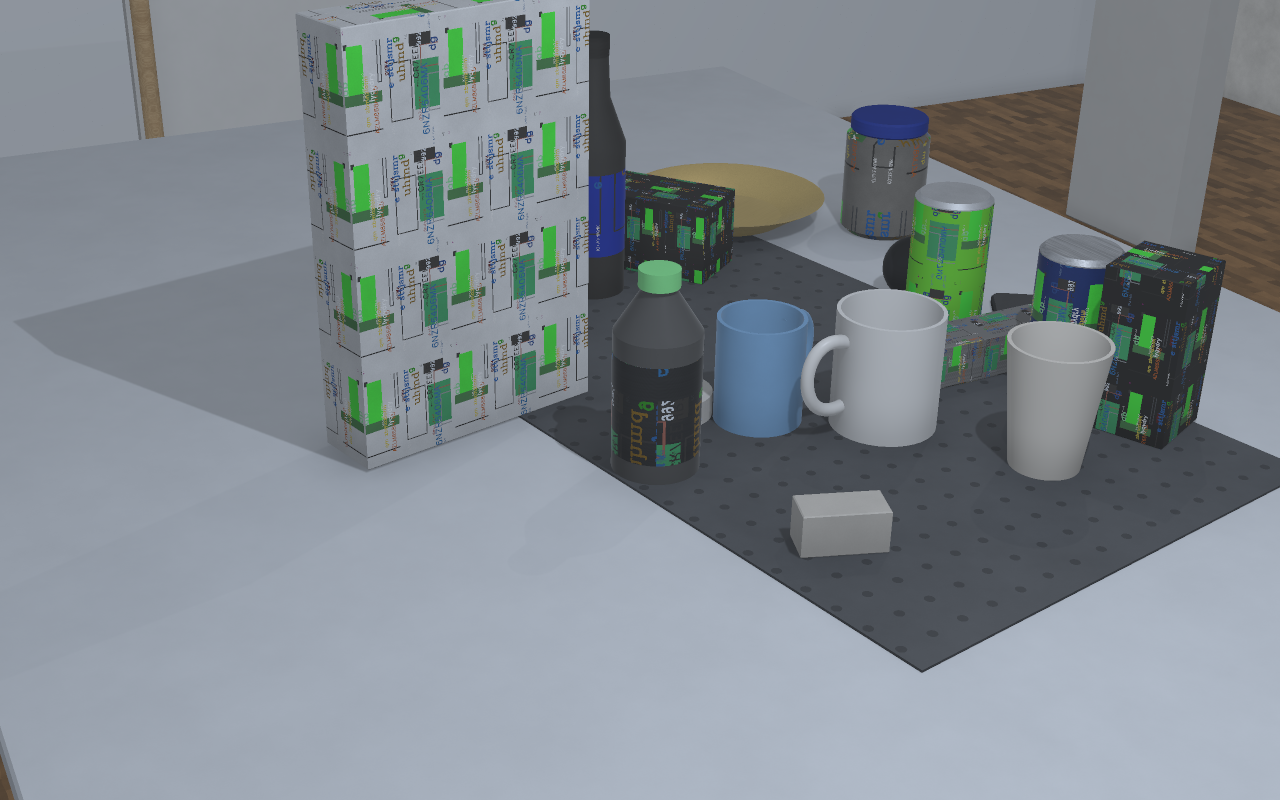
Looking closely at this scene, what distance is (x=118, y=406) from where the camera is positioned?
4.103 ft

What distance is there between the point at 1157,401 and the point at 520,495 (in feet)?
1.558

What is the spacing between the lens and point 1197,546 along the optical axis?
1091 mm

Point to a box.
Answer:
(446, 214)

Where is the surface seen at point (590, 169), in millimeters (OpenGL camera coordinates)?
(-43, 199, -1402)

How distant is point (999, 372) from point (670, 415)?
1.107 feet

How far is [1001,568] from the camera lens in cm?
105.8

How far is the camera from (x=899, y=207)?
159.0 cm

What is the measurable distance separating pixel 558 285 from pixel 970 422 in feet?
1.091

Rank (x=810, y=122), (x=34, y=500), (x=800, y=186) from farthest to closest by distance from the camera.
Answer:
(x=810, y=122), (x=800, y=186), (x=34, y=500)

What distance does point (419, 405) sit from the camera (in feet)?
3.846

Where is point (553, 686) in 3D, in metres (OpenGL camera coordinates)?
(-0.050, -0.165, -0.937)

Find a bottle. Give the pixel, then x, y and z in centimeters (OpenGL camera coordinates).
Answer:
[657, 381], at (1.2, 1.3, -111.4)

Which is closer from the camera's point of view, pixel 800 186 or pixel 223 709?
pixel 223 709

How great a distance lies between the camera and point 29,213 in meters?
1.637

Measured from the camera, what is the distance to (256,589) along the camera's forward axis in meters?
1.023

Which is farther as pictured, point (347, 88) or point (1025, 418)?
point (1025, 418)

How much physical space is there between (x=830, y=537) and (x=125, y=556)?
0.459 metres

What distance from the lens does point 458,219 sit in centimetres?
113.8
